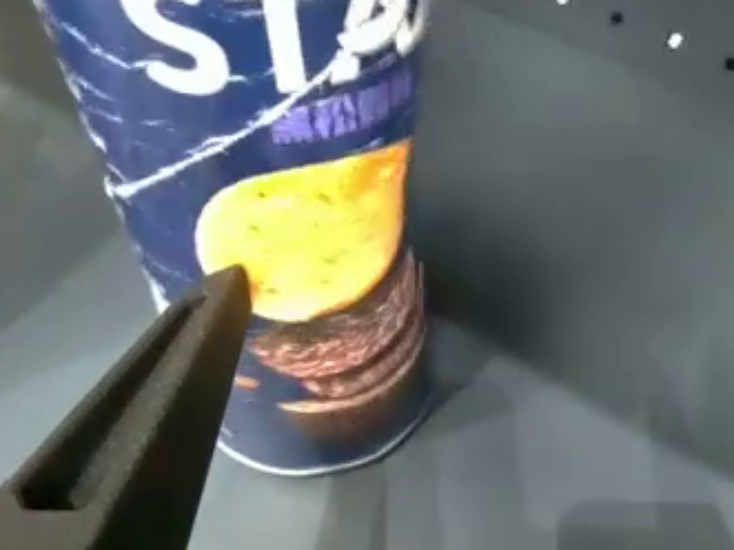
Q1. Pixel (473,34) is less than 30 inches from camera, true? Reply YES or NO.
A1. YES.

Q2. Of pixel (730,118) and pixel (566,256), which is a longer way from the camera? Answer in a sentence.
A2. Pixel (730,118) sits farther back.

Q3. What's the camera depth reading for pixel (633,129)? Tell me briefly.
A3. 10.6 inches.

